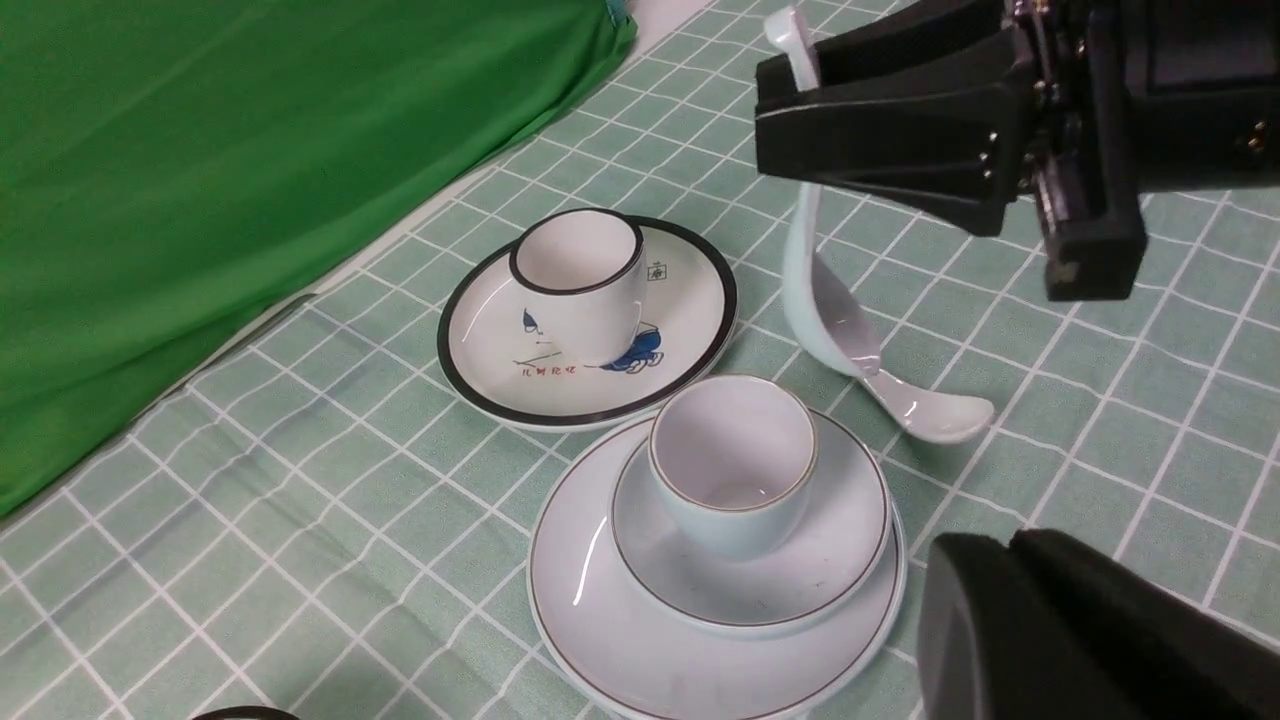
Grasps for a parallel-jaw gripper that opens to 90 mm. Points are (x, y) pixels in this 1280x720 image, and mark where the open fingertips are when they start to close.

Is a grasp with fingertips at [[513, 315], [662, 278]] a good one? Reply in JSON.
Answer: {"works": true}

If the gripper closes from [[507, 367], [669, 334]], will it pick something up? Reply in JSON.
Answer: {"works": false, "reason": "slips"}

